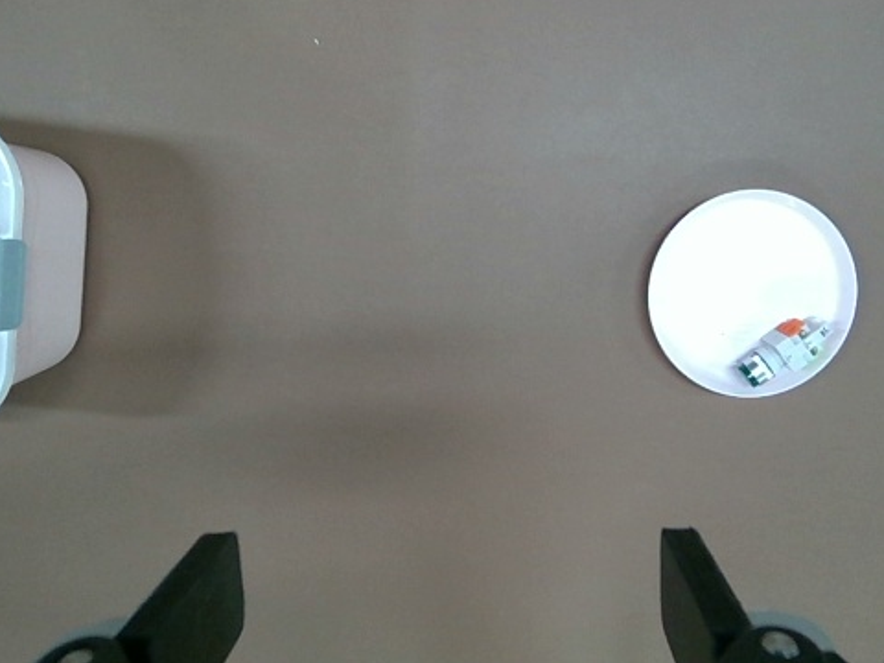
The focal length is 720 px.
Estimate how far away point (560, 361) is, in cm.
65.0
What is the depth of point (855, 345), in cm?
64.5
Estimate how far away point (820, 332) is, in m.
0.621
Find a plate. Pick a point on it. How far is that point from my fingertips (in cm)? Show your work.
Where the fingertips would meet: pixel (451, 544), depth ≈ 16.4 cm
Plate: pixel (754, 258), depth ≈ 63.5 cm
Forward = object depth - fingertip depth = 63.5 - 16.4 = 47.1 cm
Right of the fingertips ≈ 23.9 cm
Down from the fingertips ≈ -8.3 cm
Total distance = √(forward² + right² + down²) = √(47.1² + 23.9² + (-8.3)²) = 53.5 cm
